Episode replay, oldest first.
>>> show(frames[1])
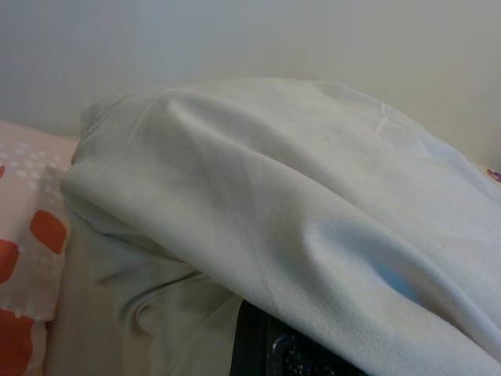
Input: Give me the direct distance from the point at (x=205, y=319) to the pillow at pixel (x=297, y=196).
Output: 4.6 cm
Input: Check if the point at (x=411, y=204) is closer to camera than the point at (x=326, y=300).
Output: No
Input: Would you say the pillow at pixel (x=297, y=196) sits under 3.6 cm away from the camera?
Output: No
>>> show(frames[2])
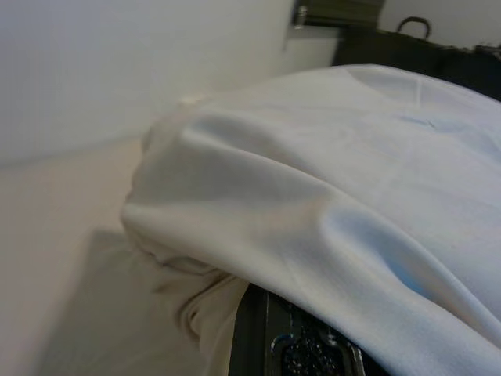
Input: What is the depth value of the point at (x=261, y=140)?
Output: 10.8 cm
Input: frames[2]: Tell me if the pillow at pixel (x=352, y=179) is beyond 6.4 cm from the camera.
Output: Yes
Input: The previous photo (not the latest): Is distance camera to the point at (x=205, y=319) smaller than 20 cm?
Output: Yes
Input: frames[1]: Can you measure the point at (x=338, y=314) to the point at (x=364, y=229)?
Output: 1.8 cm
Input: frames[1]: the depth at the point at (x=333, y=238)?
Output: 6.8 cm
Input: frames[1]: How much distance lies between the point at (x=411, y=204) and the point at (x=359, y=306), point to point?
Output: 4.2 cm
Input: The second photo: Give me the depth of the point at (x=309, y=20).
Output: 118.2 cm
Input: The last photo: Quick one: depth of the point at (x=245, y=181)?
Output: 9.4 cm
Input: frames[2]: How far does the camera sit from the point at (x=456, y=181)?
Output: 10.2 cm
